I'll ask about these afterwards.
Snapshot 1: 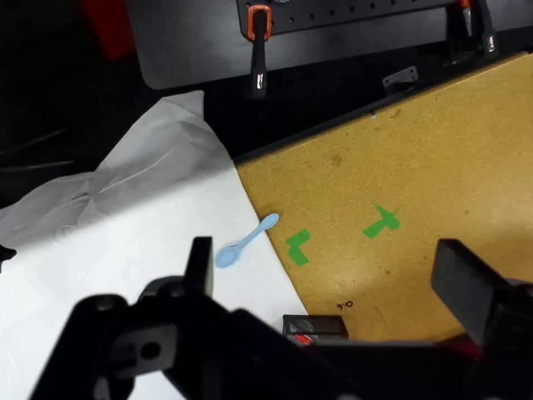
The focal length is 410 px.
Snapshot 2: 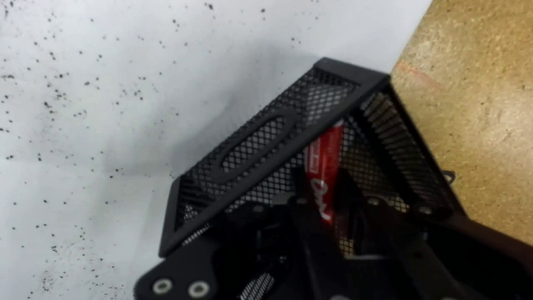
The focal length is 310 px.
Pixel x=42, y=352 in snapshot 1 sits 77.9 cm from the camera.
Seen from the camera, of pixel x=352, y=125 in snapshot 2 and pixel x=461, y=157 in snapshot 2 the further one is pixel x=461, y=157 in snapshot 2.
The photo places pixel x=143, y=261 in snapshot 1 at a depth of 73.3 cm.
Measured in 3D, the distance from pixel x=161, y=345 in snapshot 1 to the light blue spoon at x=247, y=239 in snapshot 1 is 60.9 cm.
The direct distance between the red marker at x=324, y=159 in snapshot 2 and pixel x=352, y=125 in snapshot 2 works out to 2.9 cm.
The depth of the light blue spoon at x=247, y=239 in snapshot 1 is 72.1 cm.
